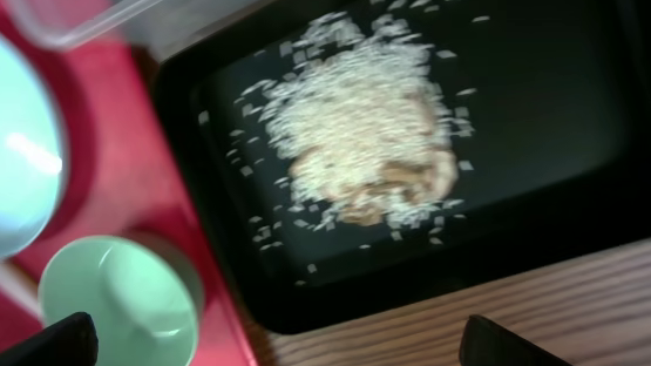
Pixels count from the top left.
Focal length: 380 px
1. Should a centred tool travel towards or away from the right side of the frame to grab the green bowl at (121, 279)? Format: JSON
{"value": "away from"}
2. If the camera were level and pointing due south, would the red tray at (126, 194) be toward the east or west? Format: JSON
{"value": "east"}
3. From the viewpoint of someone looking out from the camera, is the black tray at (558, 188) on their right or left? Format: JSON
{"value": "right"}
